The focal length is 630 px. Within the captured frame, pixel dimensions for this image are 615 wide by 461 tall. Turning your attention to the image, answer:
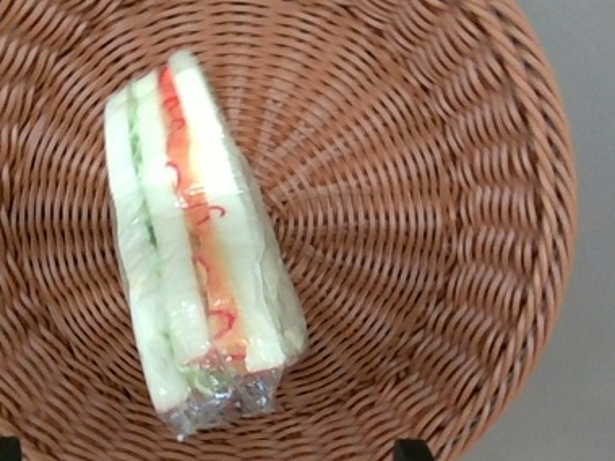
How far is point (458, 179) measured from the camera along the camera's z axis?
31.1cm

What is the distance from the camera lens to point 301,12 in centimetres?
29.2

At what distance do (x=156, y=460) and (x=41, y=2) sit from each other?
220 mm

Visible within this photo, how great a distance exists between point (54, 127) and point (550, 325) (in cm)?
24.4

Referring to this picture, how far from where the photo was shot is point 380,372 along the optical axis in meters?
0.33

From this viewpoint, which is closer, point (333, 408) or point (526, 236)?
point (526, 236)

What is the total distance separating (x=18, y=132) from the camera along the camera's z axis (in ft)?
0.96

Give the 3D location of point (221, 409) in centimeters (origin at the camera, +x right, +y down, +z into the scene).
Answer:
(-2.8, 5.8, 20.0)

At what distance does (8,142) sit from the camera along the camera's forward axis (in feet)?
0.95

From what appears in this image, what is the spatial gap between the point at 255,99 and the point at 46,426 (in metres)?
0.18

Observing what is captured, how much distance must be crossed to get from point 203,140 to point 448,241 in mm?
139

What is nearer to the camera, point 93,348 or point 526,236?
point 526,236

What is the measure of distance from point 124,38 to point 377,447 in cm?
22.8

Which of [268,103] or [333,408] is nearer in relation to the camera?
[268,103]

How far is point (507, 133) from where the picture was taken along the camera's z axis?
0.28 meters

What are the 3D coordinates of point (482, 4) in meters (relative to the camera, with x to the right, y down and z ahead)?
(0.067, -0.088, 0.251)

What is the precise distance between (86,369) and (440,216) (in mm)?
196

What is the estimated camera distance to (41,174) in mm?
298

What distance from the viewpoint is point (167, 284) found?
0.21 meters

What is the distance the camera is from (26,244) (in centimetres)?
30.5

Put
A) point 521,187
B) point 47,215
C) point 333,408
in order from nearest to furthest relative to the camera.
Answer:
point 521,187
point 47,215
point 333,408

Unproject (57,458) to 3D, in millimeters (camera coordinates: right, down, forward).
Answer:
(-118, 108, 286)

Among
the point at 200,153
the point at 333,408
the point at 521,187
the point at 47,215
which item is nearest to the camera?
the point at 200,153
